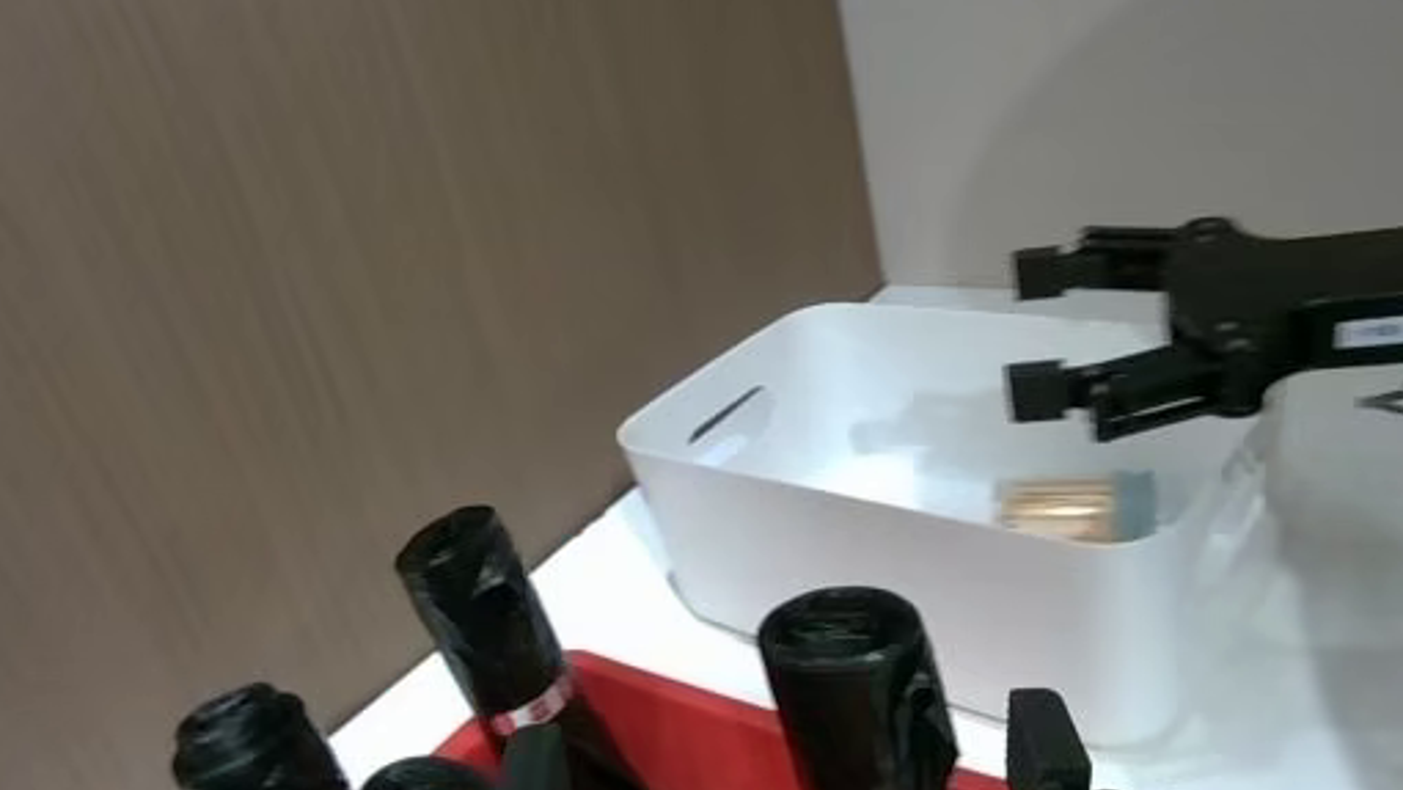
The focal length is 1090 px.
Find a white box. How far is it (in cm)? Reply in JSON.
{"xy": [837, 455], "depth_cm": 70.4}
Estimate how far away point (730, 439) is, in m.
0.646
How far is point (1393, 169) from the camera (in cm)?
74.7
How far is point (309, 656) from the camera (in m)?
0.566
